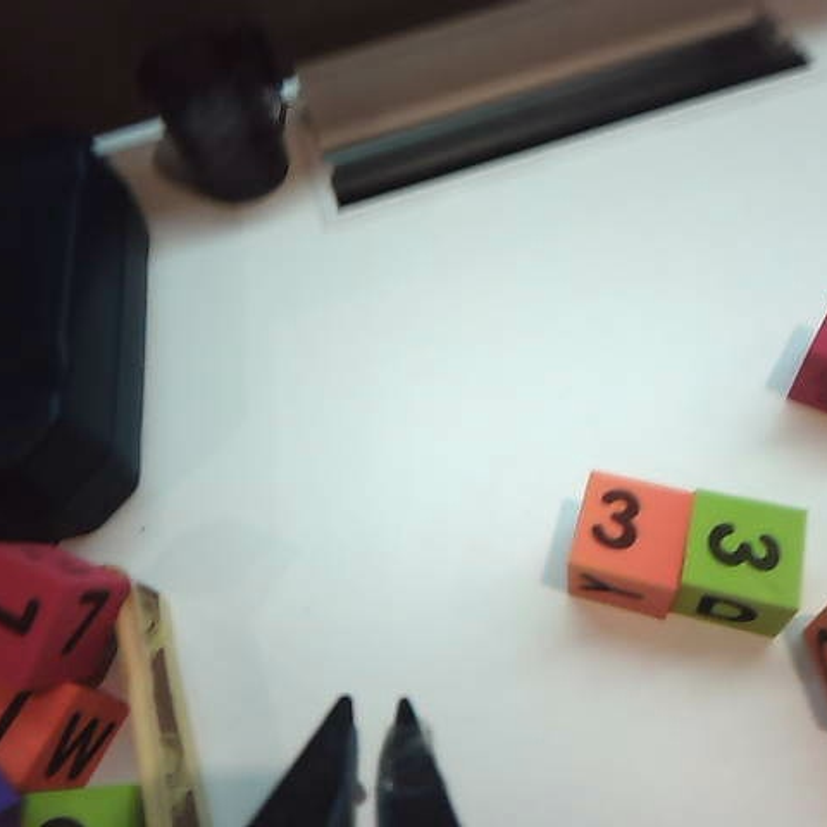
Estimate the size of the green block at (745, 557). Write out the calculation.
Physical size: about 6.1 cm
Edge pixels: (733, 625), (756, 502)
Apparent size = sqrt((756 - 733)^2 + (625 - 502)^2) = 125 px
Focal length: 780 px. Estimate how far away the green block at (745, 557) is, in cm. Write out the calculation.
Depth = focal length * physical size / apparent size = 780 * 6.1 / 125 = 38.1 cm
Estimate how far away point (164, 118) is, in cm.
53.9
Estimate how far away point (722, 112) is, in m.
0.574
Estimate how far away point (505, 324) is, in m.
0.504
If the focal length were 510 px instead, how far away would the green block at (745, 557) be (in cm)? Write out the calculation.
Depth = focal length * physical size / apparent size = 510 * 6.1 / 125 = 24.9 cm
